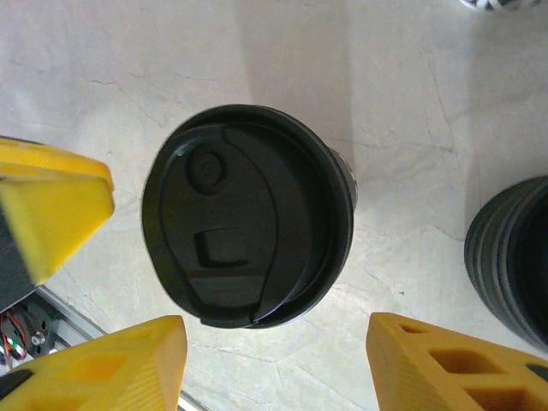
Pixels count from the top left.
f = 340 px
Give me the width of the black lid at (248, 201), please. Tell me briefly. Answer: I'd put it at 0.080 m.
Estimate the camera's range to the black lid at (248, 201). Tell me briefly. Answer: It's about 0.112 m away.
